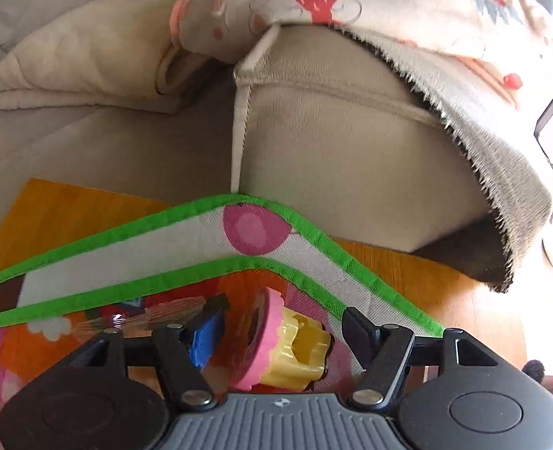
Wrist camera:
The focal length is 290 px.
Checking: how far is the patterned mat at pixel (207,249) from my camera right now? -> The patterned mat at pixel (207,249) lies at roughly 19.0 centimeters from the camera.
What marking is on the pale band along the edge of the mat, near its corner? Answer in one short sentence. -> It has a large, dark pinkish-red dot.
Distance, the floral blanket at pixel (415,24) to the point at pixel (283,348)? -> The floral blanket at pixel (415,24) and the point at pixel (283,348) are 21.9 centimeters apart.
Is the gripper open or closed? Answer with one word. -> Open
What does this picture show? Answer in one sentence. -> A black gripper is positioned around a small pink and yellow object on a colorful mat, with a grey upholstered piece of furniture draped with fabric behind it.
